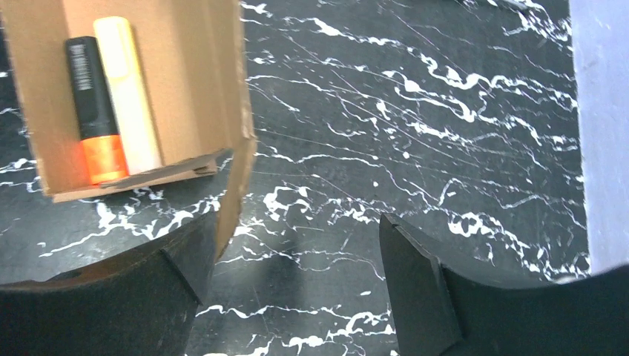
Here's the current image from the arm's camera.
Input: In a 1x2 grid whose cells are indexed by decreasing x, which cell contains the orange cap located at (103, 146), column 1 or column 0?
Output: column 1
Input: If air were blown at the brown corrugated cardboard box located at (179, 41) from the photo's middle outward, which way would the brown corrugated cardboard box located at (179, 41) be pushed, right or left?
Output: left
